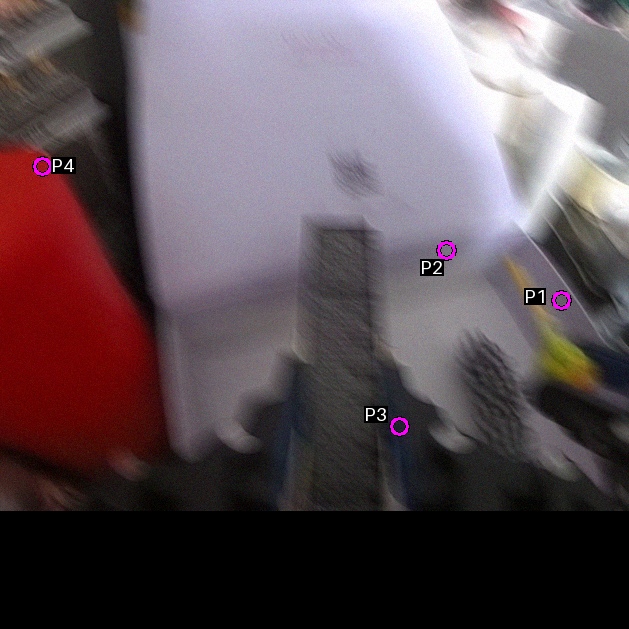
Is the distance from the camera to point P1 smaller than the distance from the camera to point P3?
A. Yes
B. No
B. No
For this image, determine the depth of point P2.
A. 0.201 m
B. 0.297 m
A. 0.201 m
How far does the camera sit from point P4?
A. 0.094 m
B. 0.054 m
A. 0.094 m
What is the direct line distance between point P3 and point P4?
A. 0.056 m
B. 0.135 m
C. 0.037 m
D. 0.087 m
B. 0.135 m
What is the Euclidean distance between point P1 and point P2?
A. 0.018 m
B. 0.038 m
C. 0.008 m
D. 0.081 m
D. 0.081 m
